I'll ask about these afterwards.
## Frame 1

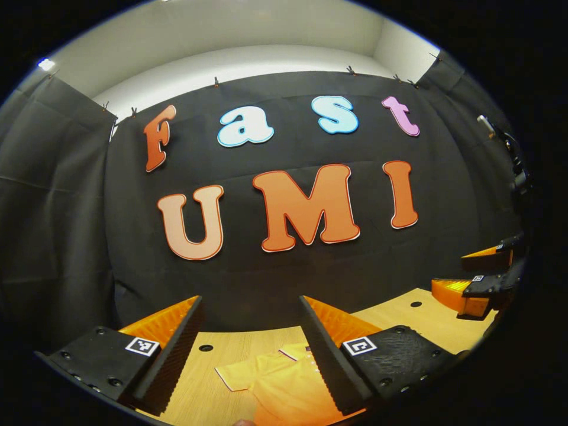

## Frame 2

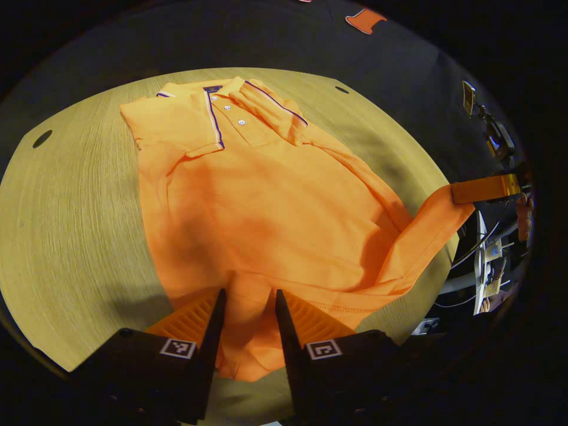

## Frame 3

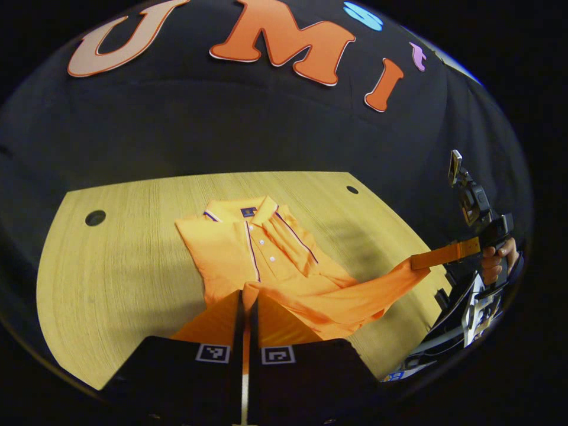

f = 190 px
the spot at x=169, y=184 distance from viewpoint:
438 mm
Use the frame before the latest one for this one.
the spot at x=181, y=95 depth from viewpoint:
219 mm
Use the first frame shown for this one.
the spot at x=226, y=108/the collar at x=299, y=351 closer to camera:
The collar at x=299, y=351
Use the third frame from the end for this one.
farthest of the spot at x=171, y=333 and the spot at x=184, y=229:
The spot at x=184, y=229
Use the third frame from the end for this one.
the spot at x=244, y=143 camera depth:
731 mm
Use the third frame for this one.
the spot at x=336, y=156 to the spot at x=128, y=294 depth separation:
534 mm
